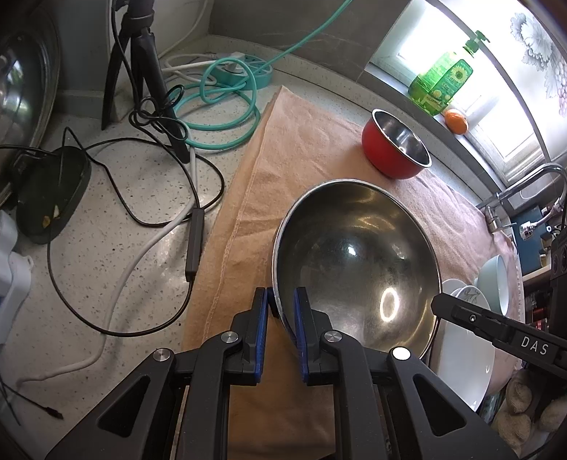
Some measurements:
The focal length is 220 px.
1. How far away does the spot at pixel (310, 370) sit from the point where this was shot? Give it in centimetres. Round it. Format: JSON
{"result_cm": 6}
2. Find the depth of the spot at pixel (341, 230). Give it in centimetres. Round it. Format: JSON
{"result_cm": 17}
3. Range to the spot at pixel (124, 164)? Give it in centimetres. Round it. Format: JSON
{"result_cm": 21}
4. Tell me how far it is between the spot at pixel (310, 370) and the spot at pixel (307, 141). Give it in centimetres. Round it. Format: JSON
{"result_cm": 25}
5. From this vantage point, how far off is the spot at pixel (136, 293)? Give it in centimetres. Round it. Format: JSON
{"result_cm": 17}
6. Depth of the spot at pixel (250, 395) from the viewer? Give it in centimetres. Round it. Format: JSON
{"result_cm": 14}
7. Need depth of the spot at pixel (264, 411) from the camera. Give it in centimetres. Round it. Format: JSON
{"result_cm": 14}
